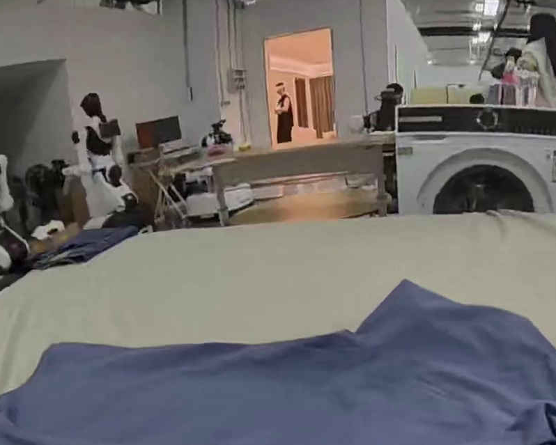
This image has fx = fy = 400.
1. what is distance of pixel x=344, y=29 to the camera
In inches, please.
232.1 in.
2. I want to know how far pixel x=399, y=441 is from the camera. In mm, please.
240 mm.
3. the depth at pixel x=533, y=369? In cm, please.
26.4 cm.
